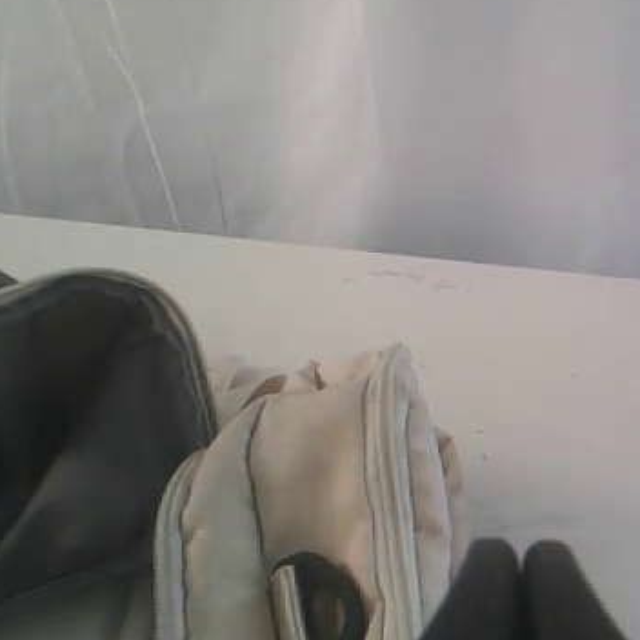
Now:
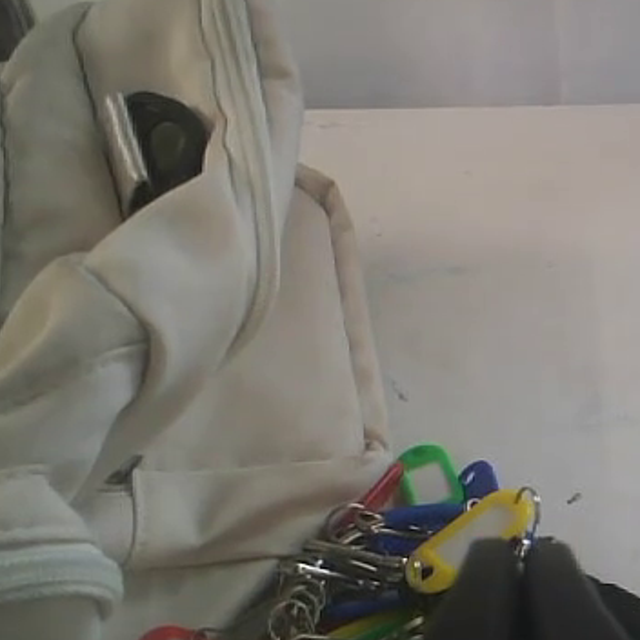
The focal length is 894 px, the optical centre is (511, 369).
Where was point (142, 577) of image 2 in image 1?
out of view
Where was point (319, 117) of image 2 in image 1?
[431, 270]
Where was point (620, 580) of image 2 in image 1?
out of view
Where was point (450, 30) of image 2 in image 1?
[567, 189]
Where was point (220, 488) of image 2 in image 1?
out of view
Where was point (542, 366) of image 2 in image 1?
out of view
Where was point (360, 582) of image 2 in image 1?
out of view
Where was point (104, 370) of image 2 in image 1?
out of view
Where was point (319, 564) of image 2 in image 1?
out of view
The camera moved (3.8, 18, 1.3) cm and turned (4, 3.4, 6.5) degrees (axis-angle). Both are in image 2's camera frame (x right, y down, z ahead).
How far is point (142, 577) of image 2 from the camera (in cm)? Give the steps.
Match in image 1: out of view, so can't triangulate
Depth ~ 29.5 cm
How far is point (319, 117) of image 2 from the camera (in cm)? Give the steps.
Match in image 1: (431, 270)
Lens distortion: small
Without the rotation = (431, 270) rotated by (-4, -3.4, -6.5) degrees = (371, 345)
Parallax in y = 345 - 117 = 228 px
Pixels from centre = 345 - 369 = -24 px
Depth = (focal length * move down - pixels from centre * move ahead) / parallax = (894 * 18 - (-24) * 1.3) / 228 = (16092 - (-31.2)) / 228 = 16123.2 / 228 = 70.7 cm
